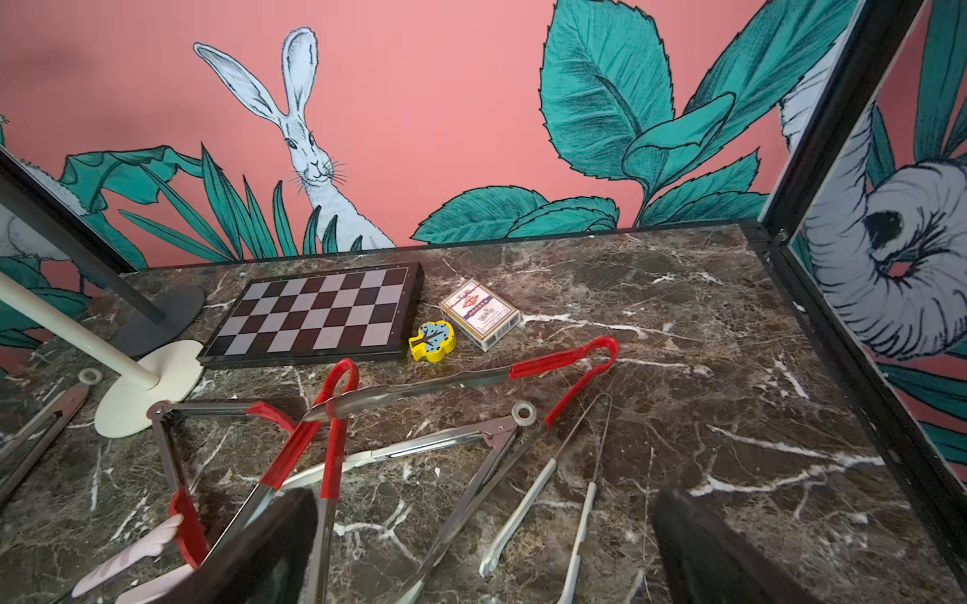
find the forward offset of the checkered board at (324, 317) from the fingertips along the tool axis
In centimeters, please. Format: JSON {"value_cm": 33.1}
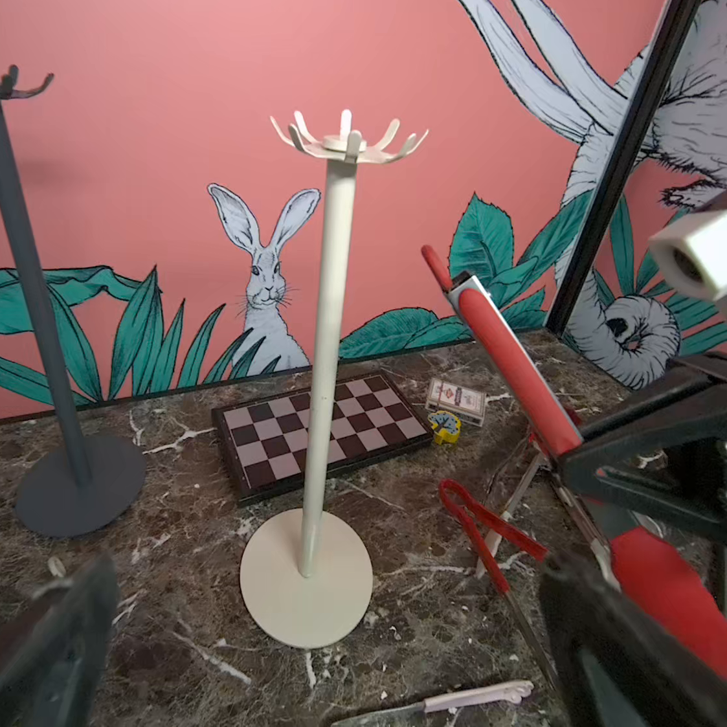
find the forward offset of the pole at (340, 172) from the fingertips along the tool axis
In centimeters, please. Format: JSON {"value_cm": 21.1}
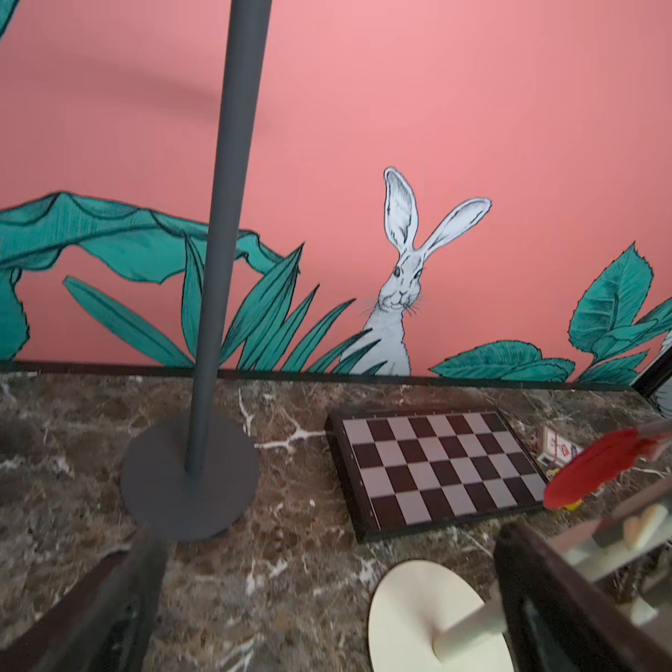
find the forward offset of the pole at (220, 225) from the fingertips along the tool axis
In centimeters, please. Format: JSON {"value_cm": 17.8}
